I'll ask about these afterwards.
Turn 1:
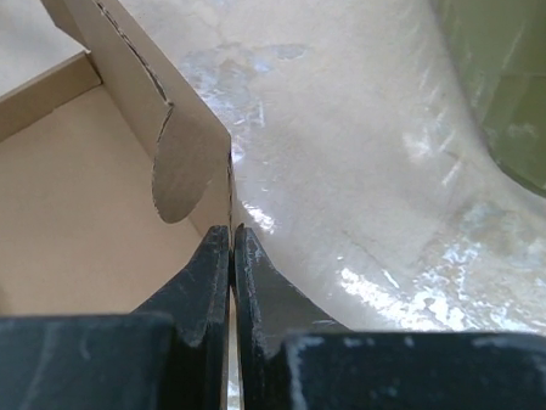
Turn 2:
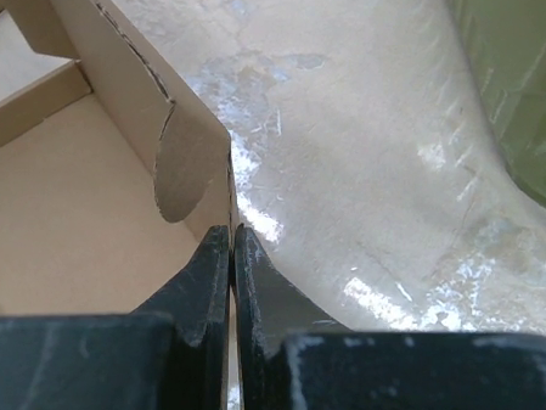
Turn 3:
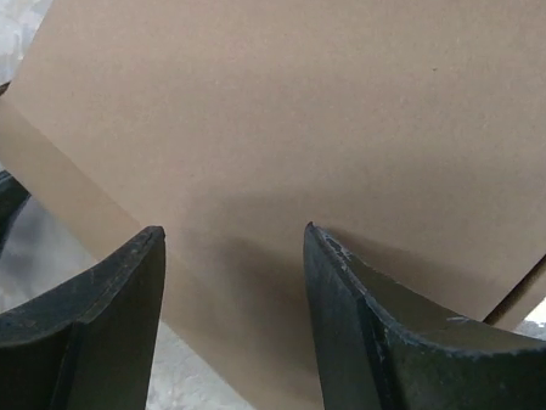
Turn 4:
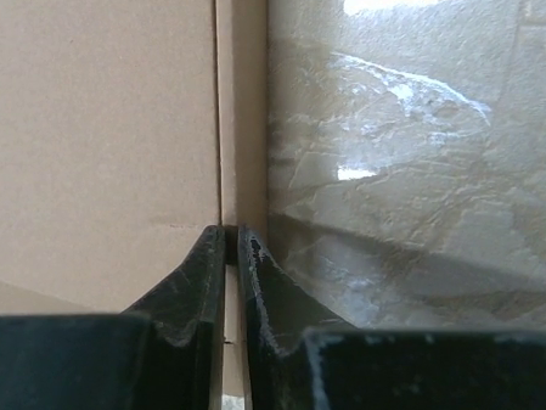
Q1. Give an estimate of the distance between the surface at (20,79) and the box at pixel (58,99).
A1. 1.9 centimetres.

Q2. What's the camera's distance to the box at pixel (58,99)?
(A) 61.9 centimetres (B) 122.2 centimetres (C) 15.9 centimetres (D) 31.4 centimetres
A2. C

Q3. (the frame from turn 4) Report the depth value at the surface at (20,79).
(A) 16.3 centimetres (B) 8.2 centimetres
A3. A

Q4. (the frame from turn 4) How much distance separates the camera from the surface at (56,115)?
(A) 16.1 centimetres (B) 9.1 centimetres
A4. A

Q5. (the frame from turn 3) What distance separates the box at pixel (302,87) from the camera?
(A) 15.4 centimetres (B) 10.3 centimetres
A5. A

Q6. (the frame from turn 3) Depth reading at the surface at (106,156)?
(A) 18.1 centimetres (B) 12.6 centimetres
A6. A

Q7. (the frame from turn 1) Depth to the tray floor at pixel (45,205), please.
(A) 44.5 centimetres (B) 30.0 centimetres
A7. B

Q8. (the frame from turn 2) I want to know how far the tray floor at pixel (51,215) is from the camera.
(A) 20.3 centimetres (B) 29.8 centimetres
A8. B

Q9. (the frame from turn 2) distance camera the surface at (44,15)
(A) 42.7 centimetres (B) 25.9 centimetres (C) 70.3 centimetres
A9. B

